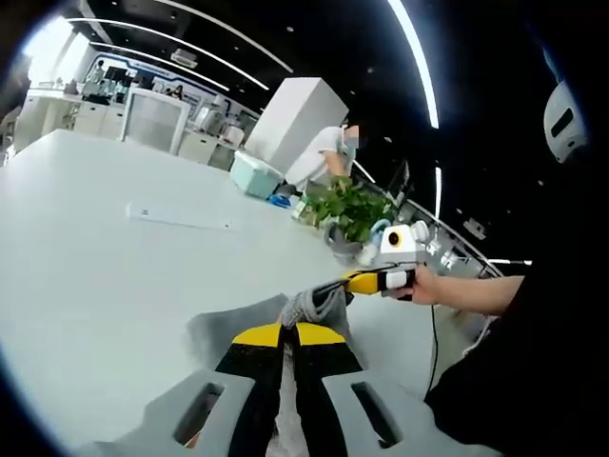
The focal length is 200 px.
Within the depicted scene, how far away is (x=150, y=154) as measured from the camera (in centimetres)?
61.0

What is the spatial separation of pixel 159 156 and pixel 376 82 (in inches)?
123.26

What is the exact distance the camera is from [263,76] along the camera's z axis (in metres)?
3.777

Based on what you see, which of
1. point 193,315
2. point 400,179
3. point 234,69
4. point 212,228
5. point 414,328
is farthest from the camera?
point 234,69

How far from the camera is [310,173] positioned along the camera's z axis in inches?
62.44

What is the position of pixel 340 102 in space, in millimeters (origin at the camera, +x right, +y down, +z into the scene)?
(888, -2522, 3298)

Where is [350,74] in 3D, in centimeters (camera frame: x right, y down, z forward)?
(89.9, -251.7, 243.0)

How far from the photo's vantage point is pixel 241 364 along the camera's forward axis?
0.212 ft

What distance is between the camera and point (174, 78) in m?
3.657

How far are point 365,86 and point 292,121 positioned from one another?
1.412 m

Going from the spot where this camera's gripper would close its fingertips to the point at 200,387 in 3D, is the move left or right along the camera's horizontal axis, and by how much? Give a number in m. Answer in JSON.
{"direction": "left", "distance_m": 0.027}

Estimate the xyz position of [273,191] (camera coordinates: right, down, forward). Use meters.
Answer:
(-0.098, -0.180, 0.907)

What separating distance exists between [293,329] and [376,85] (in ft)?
11.390

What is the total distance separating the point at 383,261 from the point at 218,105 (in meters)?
6.492

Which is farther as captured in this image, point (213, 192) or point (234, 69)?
point (234, 69)

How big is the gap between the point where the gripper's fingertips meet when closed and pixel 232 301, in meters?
0.178

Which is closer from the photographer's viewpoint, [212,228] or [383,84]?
[212,228]

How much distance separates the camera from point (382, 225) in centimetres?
76.2

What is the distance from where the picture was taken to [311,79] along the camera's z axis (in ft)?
9.583

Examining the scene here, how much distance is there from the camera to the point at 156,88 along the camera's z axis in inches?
137.74

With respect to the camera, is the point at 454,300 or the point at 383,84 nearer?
the point at 454,300

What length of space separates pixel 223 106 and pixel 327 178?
17.720ft

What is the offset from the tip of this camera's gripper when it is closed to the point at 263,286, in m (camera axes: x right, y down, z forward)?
(-0.054, 0.047, 0.221)

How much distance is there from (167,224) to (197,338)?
0.803ft

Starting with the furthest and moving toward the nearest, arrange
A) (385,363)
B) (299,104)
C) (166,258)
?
(299,104) > (385,363) > (166,258)

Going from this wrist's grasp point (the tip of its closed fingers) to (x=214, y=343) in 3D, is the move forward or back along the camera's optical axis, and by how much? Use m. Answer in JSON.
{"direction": "forward", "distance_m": 0.061}

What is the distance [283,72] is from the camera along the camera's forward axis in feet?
10.852
